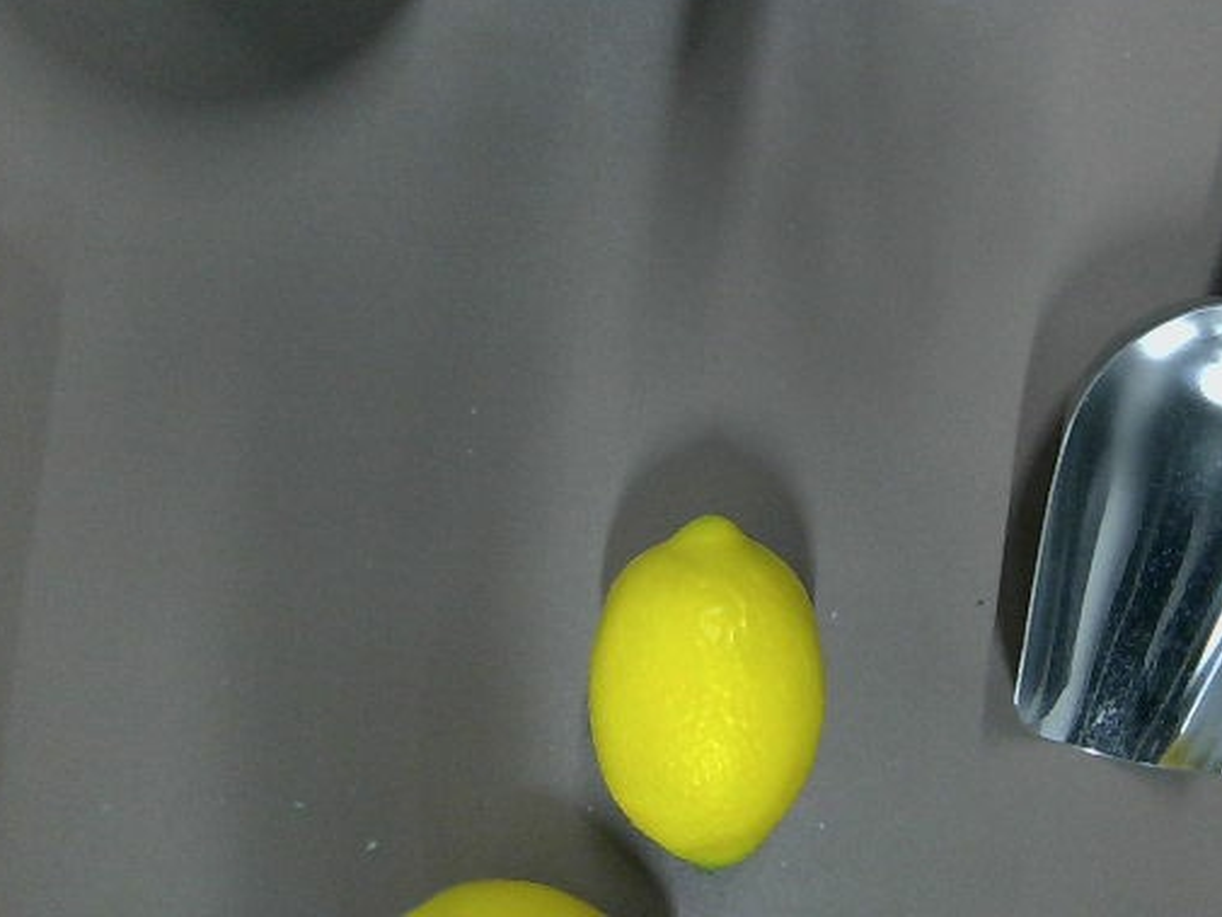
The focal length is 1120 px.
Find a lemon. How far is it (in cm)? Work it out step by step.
Position in the image: (707, 661)
Opposite edges: (707, 516), (707, 867)
Span in pixels = 867 − 516 = 351 px
True span ≈ 9.0 cm
Depth = focal length × true span ÷ span in pixels = 1120 × 9.0 ÷ 351 = 28.7 cm
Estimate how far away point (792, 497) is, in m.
0.34
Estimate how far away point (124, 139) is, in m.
0.33
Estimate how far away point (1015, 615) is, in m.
0.35
